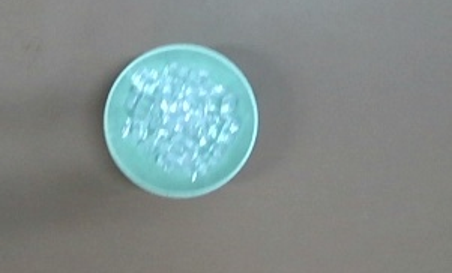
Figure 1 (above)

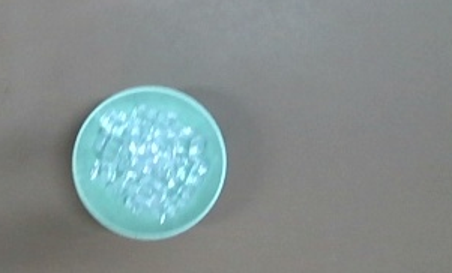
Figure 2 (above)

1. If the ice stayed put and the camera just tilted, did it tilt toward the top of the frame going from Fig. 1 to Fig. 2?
Yes
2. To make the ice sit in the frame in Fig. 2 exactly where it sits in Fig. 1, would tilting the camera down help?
Yes
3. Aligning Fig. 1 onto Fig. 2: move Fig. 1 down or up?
Down
